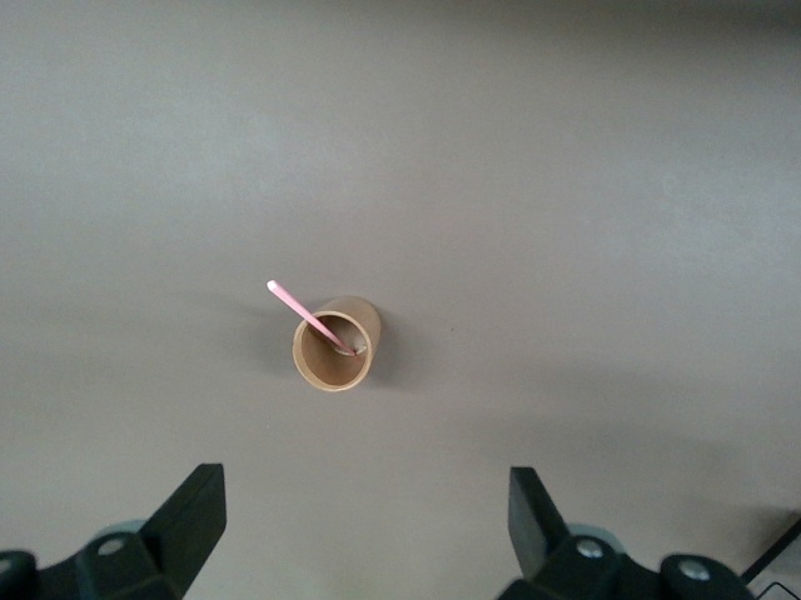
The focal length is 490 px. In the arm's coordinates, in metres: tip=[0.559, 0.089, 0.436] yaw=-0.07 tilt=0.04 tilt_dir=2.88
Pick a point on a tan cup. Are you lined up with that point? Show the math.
Tan cup: at (352, 318)
Where the gripper would land: (405, 311)
Gap right in the picture ≈ -0.053 m
Gap up in the picture ≈ 0.005 m
Picture right, in the arm's axes = (cos(yaw), sin(yaw)) = (cos(-0.07), sin(-0.07)) = (0.998, -0.070)
Picture up, in the arm's axes = (-sin(yaw), cos(yaw)) = (0.070, 0.998)
Move = gap right · picture right + gap up · picture up = -0.053 · (0.998, -0.070) + 0.005 · (0.070, 0.998) = (-0.053, 0.009) m
Goal = tip + move = (0.559, 0.089) + (-0.053, 0.009) = (0.506, 0.098) m
Distance to move = √((-0.053)² + 0.009²) = 0.054 m
Lined up (within 0.02 m)? 0.054 ≥ 0.02, so no
